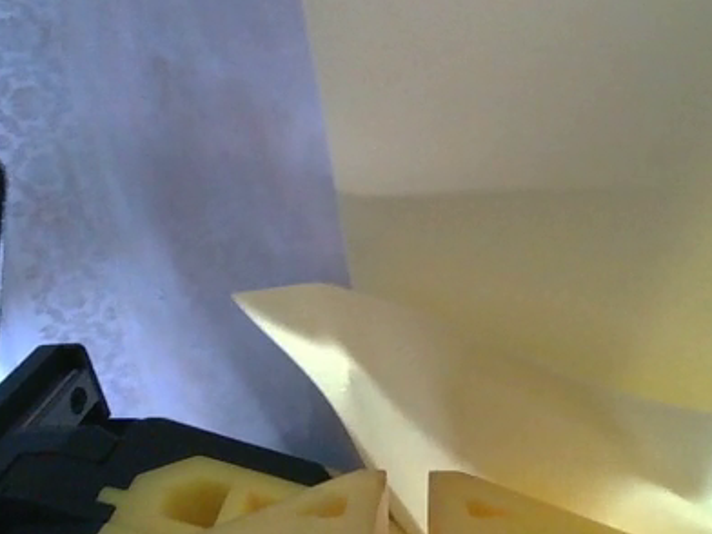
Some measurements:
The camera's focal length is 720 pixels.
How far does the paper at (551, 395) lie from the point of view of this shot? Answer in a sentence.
From the viewpoint of this photo, the paper at (551, 395) is 90 mm away.

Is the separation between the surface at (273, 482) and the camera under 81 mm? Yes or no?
no

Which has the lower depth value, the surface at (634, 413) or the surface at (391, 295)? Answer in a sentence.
Comparing the surface at (634, 413) with the surface at (391, 295), the nearer to the camera is the surface at (634, 413).

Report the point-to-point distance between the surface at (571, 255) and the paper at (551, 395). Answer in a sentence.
distance from the surface at (571, 255) to the paper at (551, 395) is roughly 19 mm

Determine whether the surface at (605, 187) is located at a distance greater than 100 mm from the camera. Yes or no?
no

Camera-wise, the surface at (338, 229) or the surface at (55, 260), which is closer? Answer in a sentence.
Of the two, the surface at (338, 229) and the surface at (55, 260), the one nearest the camera is the surface at (338, 229).

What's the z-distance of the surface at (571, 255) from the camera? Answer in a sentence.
The distance between the lens and the surface at (571, 255) is 82 mm.

